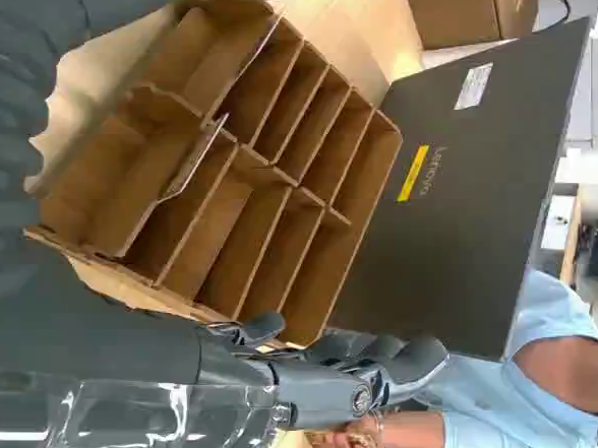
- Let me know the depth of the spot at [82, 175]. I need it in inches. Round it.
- About 11 in
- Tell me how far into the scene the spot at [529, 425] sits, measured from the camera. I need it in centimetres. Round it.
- About 78 cm
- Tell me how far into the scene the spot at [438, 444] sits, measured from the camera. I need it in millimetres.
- About 780 mm
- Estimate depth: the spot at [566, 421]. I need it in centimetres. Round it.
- About 76 cm
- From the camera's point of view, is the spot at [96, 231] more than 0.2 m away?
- Yes
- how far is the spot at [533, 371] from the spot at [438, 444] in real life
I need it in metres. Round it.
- About 0.23 m
